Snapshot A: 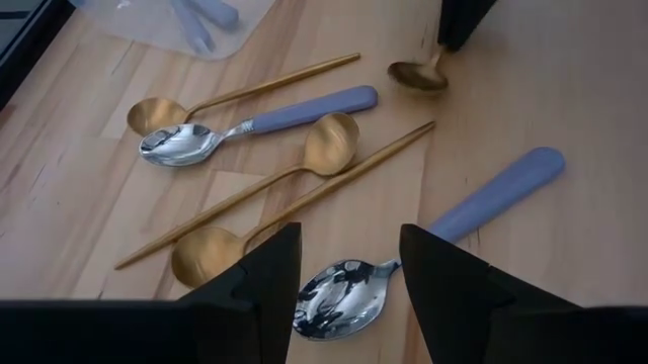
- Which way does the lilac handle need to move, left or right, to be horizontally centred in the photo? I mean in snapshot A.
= left
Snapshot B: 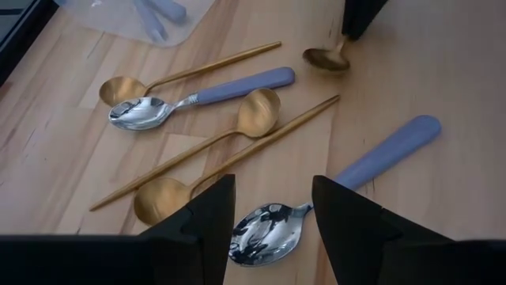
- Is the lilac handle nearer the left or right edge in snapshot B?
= right
